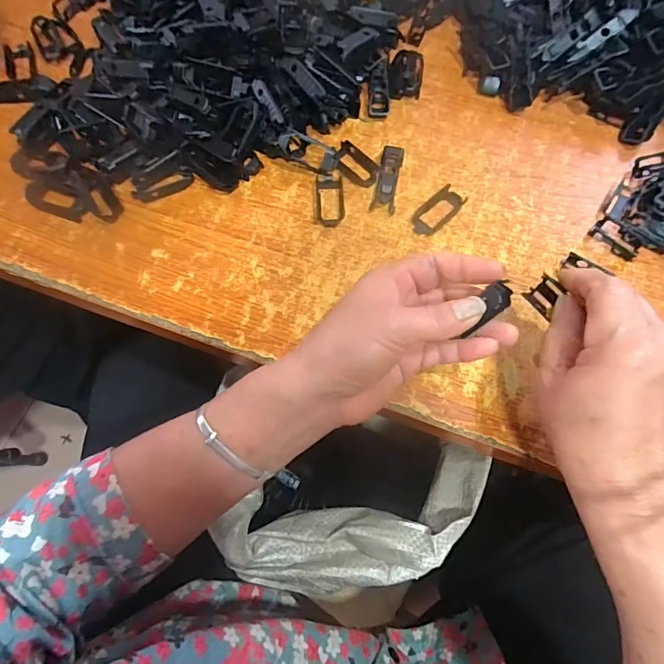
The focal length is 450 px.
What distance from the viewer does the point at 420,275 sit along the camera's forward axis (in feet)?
0.964

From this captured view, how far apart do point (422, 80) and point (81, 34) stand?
33.8 centimetres

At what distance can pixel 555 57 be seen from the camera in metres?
0.415

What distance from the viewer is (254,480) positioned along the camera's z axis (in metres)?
0.274

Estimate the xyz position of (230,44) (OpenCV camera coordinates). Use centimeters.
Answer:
(-8.7, -24.6, 38.8)

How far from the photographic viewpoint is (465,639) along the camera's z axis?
0.422m

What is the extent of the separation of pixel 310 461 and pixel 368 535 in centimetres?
33.9

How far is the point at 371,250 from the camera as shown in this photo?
365 mm

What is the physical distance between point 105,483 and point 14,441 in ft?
2.666

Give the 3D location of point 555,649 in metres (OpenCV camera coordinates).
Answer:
(0.211, 0.301, 0.428)

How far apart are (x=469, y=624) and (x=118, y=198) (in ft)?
1.635

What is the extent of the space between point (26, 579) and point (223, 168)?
1.043 ft

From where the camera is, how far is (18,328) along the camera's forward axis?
1.644 ft

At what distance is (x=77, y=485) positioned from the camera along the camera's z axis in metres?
0.257

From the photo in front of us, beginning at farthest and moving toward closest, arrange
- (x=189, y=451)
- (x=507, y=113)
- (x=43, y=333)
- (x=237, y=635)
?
(x=43, y=333), (x=507, y=113), (x=237, y=635), (x=189, y=451)

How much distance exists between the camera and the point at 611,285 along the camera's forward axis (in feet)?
0.788

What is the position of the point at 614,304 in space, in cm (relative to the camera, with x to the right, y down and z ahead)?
(14.4, -1.4, 23.2)

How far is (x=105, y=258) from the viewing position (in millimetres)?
355

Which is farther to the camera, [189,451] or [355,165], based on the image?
[355,165]

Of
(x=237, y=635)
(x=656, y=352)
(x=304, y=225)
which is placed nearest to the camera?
(x=656, y=352)

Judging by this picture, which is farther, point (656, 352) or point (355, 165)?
point (355, 165)

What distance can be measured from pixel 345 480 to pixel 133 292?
0.478m

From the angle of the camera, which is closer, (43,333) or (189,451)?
(189,451)
